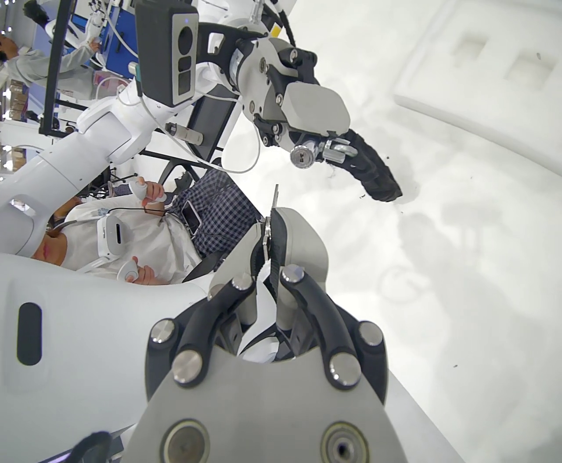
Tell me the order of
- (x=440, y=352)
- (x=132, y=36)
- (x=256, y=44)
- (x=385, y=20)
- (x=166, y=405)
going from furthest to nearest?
(x=132, y=36)
(x=385, y=20)
(x=440, y=352)
(x=256, y=44)
(x=166, y=405)

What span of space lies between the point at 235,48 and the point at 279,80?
9.6 cm

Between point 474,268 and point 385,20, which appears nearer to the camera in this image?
point 474,268

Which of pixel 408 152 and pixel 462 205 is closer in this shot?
pixel 462 205

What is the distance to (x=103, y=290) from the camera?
0.310m

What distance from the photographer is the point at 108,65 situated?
1412 millimetres

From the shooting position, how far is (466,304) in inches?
12.20

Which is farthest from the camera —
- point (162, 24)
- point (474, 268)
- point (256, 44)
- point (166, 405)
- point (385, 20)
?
point (385, 20)

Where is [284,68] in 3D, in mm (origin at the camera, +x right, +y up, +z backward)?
(10, 130, -171)

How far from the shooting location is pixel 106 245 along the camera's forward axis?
67.2 cm

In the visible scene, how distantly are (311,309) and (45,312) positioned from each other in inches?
13.59

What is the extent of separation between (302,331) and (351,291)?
400mm

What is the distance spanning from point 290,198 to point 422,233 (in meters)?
0.299

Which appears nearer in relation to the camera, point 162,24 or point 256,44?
point 162,24

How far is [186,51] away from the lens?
0.500 ft

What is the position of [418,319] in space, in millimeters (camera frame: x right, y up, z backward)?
(260, -171, -353)

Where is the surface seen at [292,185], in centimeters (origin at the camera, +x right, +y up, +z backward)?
(5.1, 9.7, -53.6)

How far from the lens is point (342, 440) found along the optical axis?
4.3 centimetres

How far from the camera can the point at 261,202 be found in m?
0.606

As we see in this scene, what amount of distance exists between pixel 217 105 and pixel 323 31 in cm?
82.3

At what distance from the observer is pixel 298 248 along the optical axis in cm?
9.7

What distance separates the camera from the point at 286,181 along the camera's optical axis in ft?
1.803
